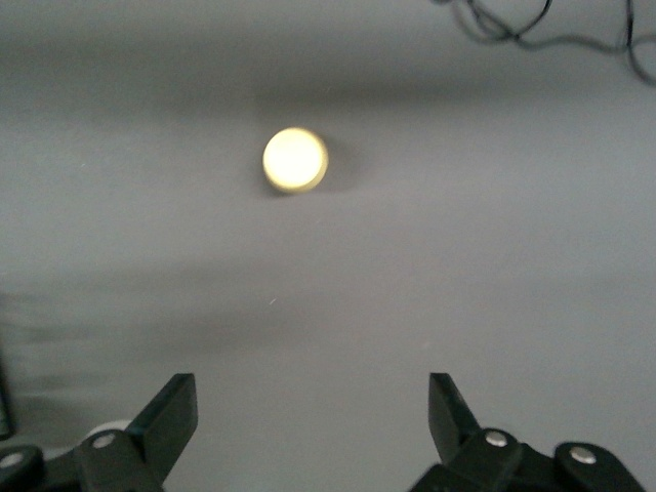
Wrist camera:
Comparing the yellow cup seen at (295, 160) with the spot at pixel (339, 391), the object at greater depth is the spot at pixel (339, 391).
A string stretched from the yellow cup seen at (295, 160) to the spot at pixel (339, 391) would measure 0.325 metres.
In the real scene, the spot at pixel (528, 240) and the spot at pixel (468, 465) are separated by 0.490 metres, point to point.
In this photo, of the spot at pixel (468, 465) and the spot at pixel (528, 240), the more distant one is the spot at pixel (528, 240).
